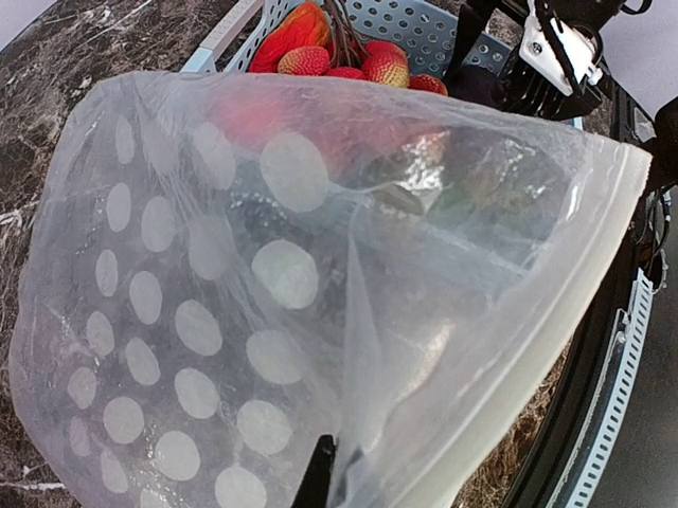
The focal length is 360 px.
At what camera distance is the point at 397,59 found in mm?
231

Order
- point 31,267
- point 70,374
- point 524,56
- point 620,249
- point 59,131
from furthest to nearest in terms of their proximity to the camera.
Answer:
point 620,249 > point 59,131 > point 31,267 > point 70,374 > point 524,56

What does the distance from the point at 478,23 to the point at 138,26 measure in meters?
0.328

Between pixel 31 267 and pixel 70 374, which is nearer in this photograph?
pixel 70 374

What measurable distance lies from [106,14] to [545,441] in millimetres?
631

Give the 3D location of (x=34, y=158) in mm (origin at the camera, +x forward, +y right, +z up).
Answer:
(242, -264, 87)

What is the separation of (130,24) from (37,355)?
0.331 m

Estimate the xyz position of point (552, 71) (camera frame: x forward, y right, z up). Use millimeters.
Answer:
(147, 115, 95)

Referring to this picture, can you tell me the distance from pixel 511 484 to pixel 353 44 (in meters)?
0.393

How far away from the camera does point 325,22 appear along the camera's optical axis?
26.1cm

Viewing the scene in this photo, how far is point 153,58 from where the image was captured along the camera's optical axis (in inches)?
11.26

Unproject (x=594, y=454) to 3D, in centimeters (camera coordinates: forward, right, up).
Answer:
(26.7, 27.5, -20.7)

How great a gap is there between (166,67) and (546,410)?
47.4cm

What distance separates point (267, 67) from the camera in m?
0.262

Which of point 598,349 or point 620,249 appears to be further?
point 620,249

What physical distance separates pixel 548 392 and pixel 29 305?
0.434 m

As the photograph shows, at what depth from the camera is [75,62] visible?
0.271m

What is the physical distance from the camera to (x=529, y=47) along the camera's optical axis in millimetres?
148

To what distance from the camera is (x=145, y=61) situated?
28.3cm

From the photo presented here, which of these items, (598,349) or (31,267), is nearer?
(31,267)

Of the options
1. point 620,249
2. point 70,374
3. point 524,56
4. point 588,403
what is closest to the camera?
point 524,56

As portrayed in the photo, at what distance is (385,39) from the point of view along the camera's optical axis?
0.976 feet

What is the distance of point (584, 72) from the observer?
16.1 centimetres
